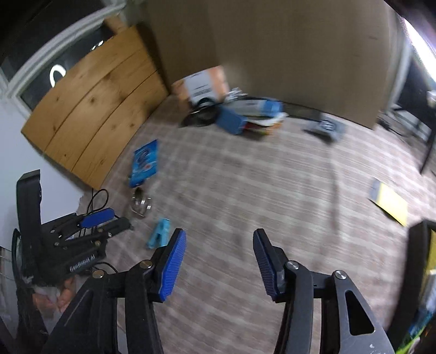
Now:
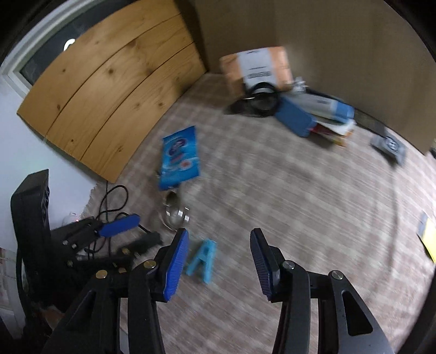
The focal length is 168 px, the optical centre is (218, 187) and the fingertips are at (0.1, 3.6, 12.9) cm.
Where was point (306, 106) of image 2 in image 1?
[238, 110]
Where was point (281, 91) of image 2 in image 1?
[219, 102]
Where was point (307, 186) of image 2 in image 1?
[239, 170]
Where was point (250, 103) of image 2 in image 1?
[197, 116]
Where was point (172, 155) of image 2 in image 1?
[140, 162]
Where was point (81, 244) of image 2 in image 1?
[66, 234]
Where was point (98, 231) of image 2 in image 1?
[80, 223]
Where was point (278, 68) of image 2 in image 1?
[217, 84]
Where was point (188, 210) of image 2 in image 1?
[150, 200]
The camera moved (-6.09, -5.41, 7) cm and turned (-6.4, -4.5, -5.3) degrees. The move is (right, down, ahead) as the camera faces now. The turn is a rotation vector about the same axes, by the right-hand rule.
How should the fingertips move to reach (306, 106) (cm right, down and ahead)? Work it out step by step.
In image 1: (238, 110)
Lens distortion: too large to triangulate
Estimated depth ~ 20.5 cm
Right of the camera ~ 13.1 cm
Down from the camera ~ -12.2 cm
Offset = (right, down, depth) - fingertips = (13.1, -12.2, 20.5) - (0.1, 3.6, 12.9) = (13.0, -15.8, 7.6) cm
Would closing now pinch that exact spot? no
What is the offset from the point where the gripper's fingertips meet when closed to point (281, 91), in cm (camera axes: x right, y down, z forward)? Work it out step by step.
In image 1: (219, 102)
Lens distortion: too large to triangulate
Estimated depth ~ 23.0 cm
Right of the camera ~ 10.3 cm
Down from the camera ~ -15.8 cm
Offset = (right, down, depth) - fingertips = (10.3, -15.8, 23.0) - (0.1, 3.6, 12.9) = (10.2, -19.4, 10.1) cm
Would closing now pinch that exact spot? no
